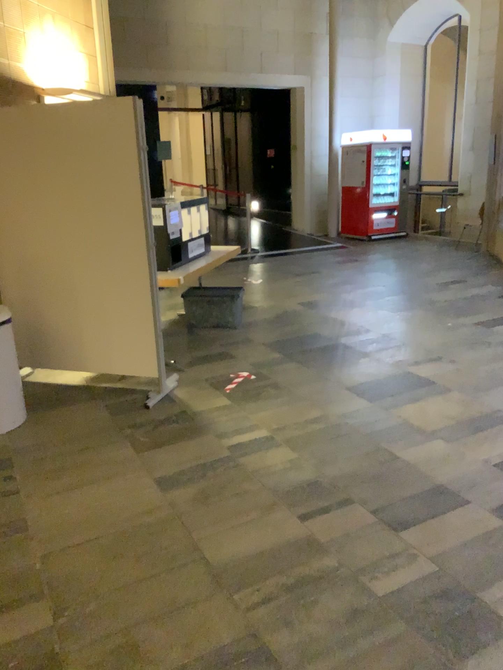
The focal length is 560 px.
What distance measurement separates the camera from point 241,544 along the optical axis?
233 centimetres

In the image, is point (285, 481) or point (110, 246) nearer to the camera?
point (285, 481)

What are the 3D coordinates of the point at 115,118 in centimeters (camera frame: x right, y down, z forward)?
(-82, -128, 342)

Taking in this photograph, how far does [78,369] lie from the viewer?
4.06m

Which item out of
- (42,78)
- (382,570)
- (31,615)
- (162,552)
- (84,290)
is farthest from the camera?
(42,78)

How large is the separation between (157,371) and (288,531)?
5.89 feet

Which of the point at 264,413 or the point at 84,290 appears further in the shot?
the point at 84,290

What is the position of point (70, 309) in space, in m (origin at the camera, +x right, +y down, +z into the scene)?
(-1.26, -0.13, 3.93)

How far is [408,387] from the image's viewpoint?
12.6ft

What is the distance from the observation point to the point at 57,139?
3.60m

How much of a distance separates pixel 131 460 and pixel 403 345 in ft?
8.56

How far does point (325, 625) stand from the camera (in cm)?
189

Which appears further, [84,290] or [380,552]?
[84,290]

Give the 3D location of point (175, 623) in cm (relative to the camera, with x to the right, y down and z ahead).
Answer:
(-26, 102, 193)

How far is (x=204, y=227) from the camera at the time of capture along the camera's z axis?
16.1 ft

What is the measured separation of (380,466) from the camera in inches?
113

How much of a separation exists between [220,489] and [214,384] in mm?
1354

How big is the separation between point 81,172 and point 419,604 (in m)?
3.07

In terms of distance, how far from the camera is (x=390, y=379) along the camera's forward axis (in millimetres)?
3992

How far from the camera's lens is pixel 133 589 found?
2104 millimetres

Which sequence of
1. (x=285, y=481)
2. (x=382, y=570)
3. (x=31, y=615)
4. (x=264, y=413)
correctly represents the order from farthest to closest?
(x=264, y=413) → (x=285, y=481) → (x=382, y=570) → (x=31, y=615)

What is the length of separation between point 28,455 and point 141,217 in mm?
1574

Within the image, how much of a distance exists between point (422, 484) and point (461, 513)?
264 mm
